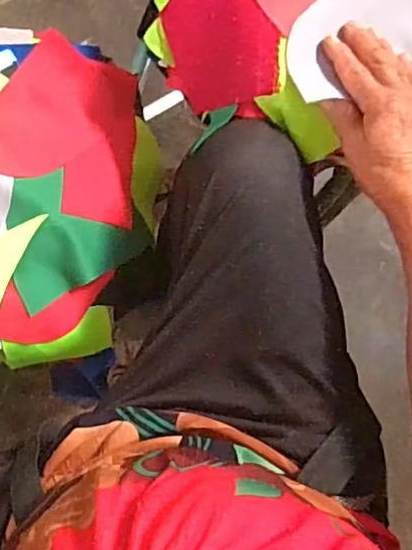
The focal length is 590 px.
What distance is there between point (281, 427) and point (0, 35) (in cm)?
46.4

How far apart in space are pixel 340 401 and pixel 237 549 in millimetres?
243

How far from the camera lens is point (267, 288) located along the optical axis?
49.8 centimetres

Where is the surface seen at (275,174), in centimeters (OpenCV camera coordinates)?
(5.3, -8.0, 50.4)

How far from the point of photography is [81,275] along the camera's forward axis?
0.580 metres

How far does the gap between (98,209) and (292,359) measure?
0.242 m

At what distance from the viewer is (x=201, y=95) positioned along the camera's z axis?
54.8 centimetres

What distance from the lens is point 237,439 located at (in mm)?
466

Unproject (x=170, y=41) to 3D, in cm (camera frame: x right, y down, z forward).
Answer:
(-3.4, -20.3, 54.0)

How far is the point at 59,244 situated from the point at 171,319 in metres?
0.143

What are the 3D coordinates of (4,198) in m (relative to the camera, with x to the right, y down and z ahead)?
(-0.194, -0.073, 0.552)

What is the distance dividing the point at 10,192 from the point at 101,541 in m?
0.356

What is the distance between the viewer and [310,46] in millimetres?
522

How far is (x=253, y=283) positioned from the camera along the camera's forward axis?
50.1 cm

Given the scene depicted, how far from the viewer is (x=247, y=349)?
1.630ft

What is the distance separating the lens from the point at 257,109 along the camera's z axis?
1.731 feet

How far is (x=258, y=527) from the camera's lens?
291 millimetres
